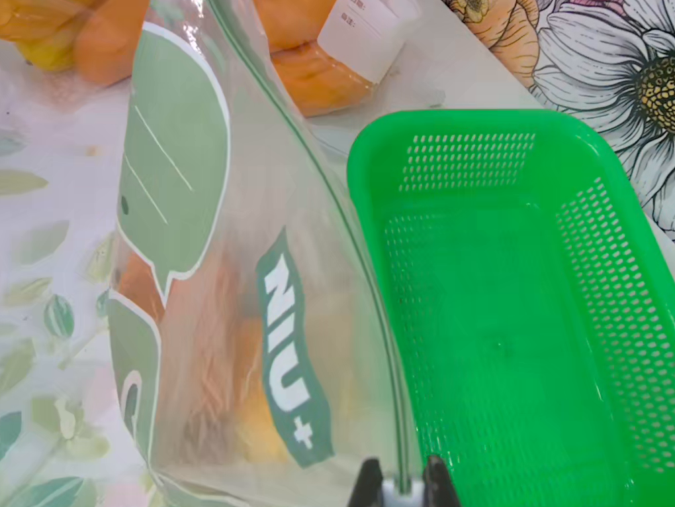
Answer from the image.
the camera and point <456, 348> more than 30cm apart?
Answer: Yep.
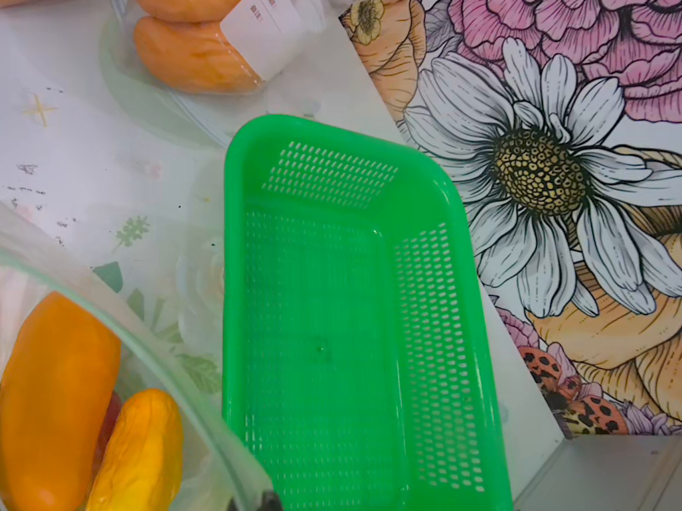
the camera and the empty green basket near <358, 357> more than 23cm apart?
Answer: Yep.
